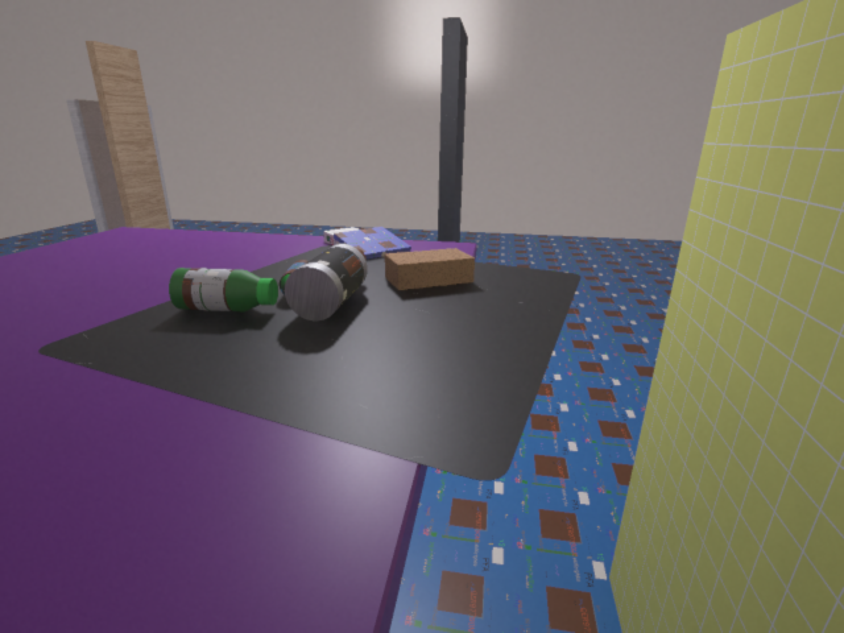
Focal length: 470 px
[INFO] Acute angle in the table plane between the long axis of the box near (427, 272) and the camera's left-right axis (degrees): 21°
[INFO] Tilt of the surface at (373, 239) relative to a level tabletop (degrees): 13°
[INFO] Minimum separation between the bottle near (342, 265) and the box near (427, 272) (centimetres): 2.7 centimetres
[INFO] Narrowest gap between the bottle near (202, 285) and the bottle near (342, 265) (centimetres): 2.1 centimetres
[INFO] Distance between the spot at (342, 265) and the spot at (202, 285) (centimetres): 15.0 centimetres
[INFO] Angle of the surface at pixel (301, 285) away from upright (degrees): 0°
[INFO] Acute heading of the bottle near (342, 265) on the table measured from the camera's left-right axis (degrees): 80°
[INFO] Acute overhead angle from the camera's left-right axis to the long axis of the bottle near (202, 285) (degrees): 5°
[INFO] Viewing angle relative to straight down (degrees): 68°
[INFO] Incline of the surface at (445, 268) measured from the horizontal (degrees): 89°
